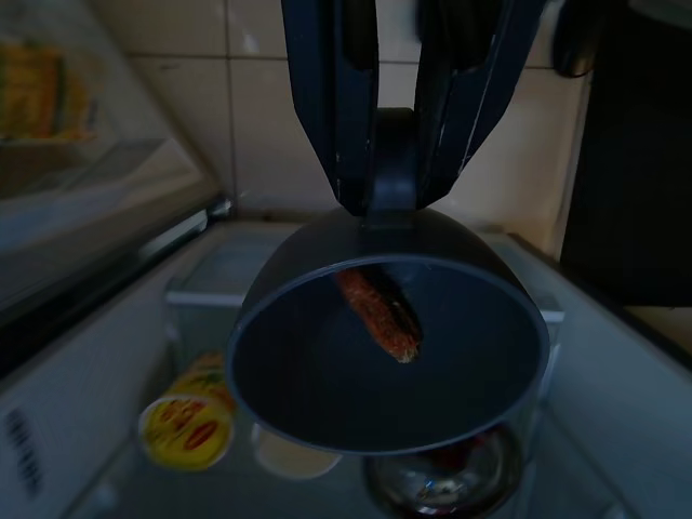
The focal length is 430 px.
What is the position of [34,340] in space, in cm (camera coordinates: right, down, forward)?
(-22.5, 5.2, 30.4)

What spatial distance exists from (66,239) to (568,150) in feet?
2.244

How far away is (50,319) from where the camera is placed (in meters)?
0.322

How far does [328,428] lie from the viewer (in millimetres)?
152

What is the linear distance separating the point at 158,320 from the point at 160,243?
105mm

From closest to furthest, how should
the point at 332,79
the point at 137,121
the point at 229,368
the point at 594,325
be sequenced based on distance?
the point at 332,79
the point at 229,368
the point at 594,325
the point at 137,121

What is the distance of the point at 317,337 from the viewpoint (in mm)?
171

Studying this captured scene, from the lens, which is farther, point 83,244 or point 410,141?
point 83,244

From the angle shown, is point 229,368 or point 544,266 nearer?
point 229,368

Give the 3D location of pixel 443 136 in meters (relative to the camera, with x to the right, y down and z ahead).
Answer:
(0.017, -0.023, 0.075)

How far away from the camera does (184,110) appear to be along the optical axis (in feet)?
2.198

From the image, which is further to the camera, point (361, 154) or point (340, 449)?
point (340, 449)

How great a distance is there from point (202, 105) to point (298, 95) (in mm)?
675

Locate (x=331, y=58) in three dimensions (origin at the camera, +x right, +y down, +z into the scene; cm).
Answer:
(-0.3, -3.3, 6.8)

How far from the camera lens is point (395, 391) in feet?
0.541

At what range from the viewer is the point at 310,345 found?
0.552 feet

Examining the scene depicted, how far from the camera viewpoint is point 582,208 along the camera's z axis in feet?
2.275

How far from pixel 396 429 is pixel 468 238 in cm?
8.4

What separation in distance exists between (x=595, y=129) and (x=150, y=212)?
0.648 m

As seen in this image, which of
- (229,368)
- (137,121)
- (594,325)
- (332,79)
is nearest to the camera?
(332,79)

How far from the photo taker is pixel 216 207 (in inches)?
27.24

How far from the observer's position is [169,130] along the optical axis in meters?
0.640

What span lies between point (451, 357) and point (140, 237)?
0.417 meters
